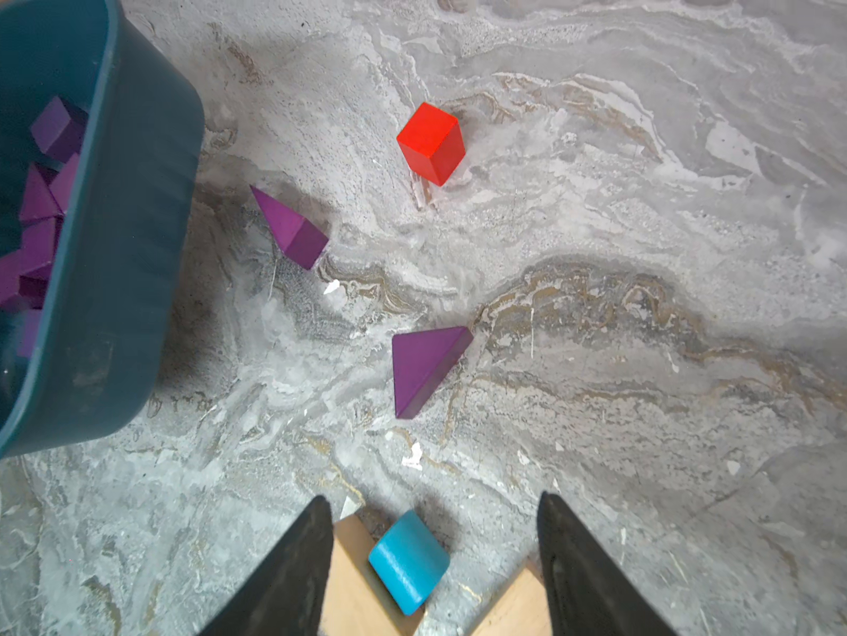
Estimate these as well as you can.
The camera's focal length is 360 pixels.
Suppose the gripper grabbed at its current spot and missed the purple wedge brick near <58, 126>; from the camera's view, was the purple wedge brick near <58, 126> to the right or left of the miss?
left
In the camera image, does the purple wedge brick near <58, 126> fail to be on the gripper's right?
yes
